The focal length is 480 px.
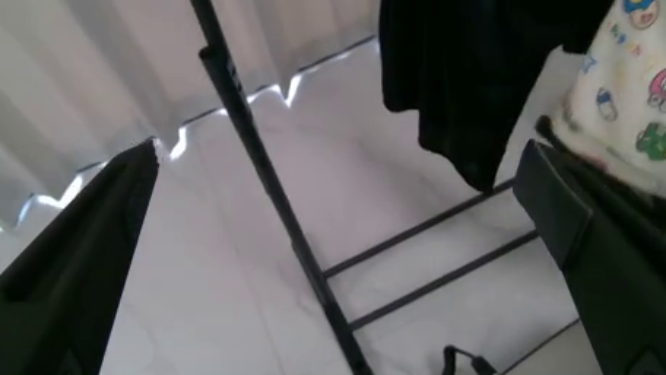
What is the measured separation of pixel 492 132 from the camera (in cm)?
75.2

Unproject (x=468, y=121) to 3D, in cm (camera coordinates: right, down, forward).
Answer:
(20.9, -10.3, 74.8)

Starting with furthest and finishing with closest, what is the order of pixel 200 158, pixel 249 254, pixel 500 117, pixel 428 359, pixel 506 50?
pixel 200 158 > pixel 249 254 > pixel 428 359 > pixel 500 117 > pixel 506 50

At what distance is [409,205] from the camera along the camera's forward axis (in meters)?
1.26

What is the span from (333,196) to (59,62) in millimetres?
832

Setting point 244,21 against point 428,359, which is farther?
point 244,21

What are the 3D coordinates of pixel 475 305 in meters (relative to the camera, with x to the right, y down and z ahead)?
(0.313, 0.260, 1.080)

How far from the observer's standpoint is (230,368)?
107.8 cm

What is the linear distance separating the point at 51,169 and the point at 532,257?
139.1 centimetres

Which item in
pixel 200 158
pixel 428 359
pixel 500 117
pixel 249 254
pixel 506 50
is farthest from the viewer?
pixel 200 158

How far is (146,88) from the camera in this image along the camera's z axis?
1375mm

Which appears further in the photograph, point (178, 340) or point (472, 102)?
point (178, 340)

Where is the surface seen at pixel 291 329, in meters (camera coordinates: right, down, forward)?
(-0.098, 0.329, 1.113)

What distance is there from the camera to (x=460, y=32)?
0.63 metres

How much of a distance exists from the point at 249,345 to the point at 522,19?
885 millimetres

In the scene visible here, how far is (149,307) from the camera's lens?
1.20 m

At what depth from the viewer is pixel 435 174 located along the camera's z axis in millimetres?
1303

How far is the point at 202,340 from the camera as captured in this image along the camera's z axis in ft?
3.69

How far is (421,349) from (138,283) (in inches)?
29.06

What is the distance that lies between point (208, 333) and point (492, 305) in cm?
65.9

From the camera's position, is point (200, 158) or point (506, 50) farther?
point (200, 158)

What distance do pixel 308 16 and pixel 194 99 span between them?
0.46m

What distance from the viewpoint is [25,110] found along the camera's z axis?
1275mm
